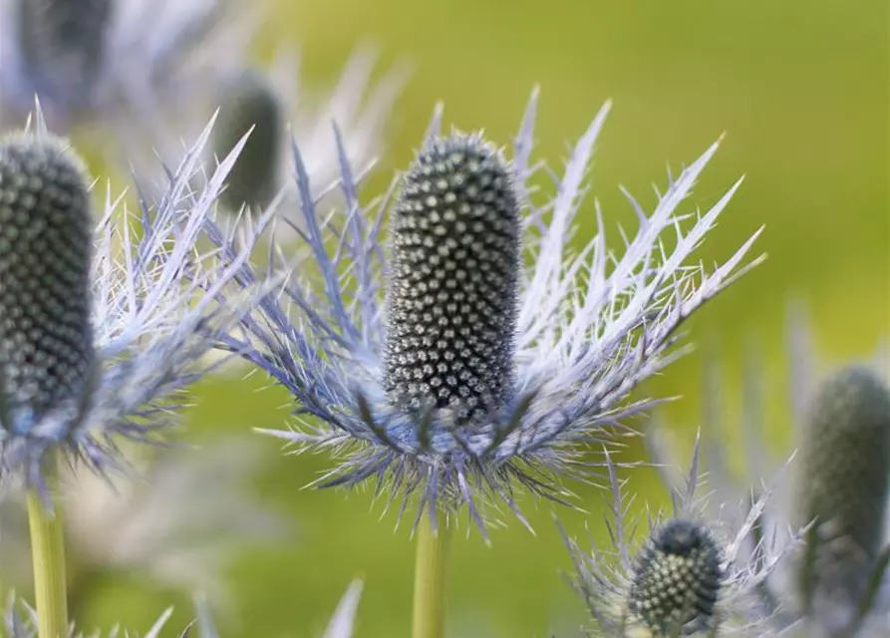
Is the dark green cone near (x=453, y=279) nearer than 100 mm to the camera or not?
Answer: No
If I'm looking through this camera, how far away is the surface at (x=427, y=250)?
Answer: Approx. 216 mm
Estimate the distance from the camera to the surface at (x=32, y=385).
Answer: Approx. 196 mm
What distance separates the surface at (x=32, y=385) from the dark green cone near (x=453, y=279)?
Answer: Approx. 54 mm
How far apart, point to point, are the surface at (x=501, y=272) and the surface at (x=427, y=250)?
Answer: Approx. 10 mm
